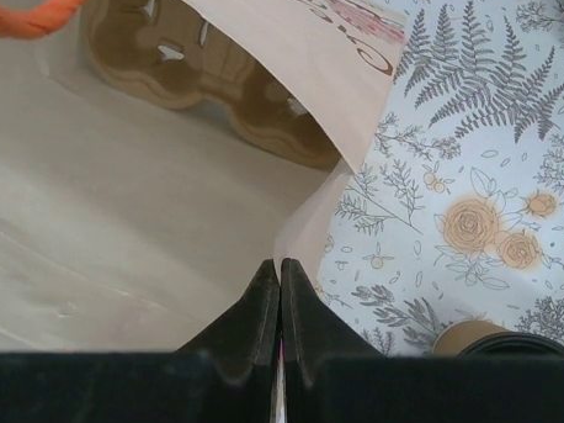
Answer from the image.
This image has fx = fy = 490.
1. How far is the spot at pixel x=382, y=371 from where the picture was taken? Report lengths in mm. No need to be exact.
34 mm
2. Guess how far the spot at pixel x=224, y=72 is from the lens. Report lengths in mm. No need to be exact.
324 mm
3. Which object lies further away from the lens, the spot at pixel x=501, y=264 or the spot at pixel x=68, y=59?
the spot at pixel x=501, y=264
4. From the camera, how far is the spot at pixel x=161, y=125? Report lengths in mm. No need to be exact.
339 mm
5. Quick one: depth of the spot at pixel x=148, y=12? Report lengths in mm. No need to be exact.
312 mm
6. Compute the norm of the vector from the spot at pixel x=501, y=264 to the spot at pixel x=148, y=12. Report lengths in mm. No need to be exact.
313 mm
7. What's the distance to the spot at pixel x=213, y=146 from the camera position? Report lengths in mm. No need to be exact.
338 mm
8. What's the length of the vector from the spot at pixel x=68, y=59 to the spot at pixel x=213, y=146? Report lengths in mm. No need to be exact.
110 mm
